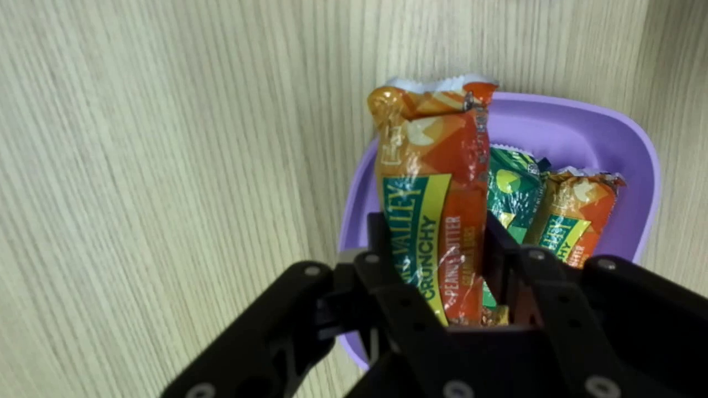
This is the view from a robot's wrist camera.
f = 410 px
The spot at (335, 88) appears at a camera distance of 21 centimetres.
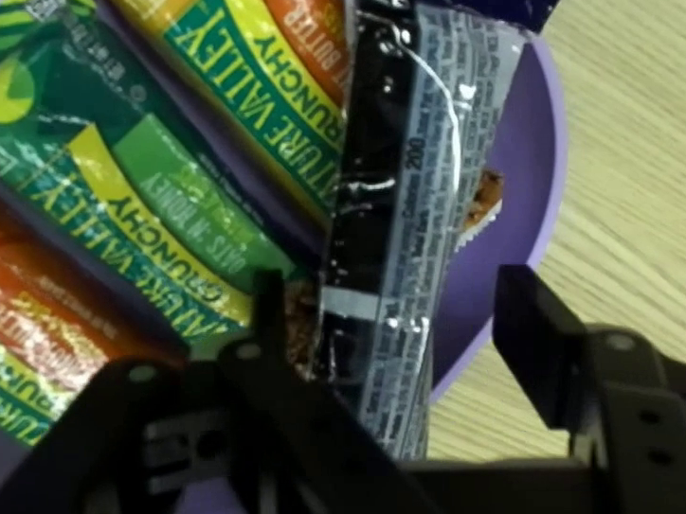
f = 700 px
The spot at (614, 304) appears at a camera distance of 26 centimetres.
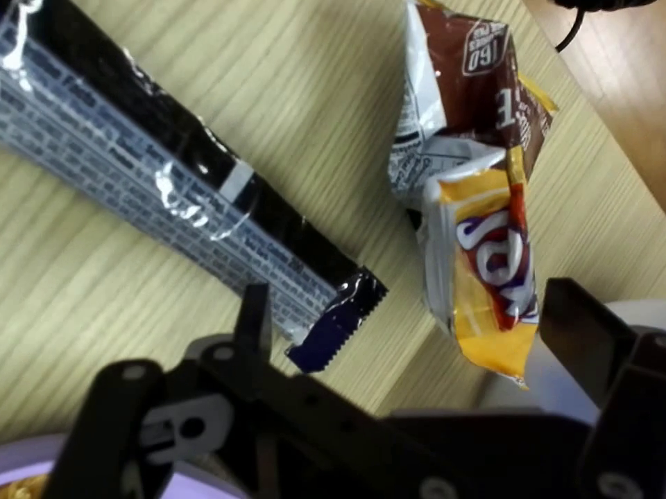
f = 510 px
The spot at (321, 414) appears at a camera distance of 9 centimetres.
